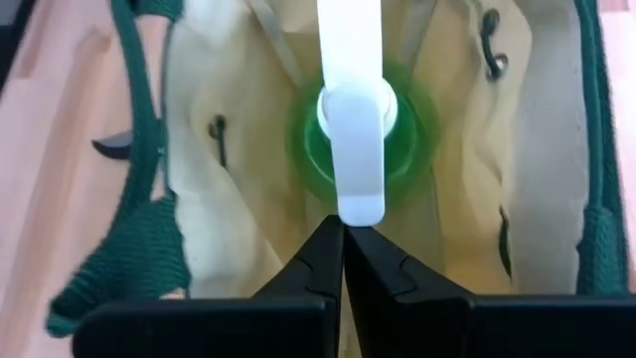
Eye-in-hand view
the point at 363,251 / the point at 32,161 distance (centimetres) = 31.9
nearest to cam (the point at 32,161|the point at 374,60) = point at 374,60
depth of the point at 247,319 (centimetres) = 3.4
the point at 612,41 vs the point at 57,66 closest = point at 612,41
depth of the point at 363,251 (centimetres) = 7.9
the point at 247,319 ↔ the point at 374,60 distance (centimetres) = 6.3
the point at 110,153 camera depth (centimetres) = 26.2
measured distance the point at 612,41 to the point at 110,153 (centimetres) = 40.5
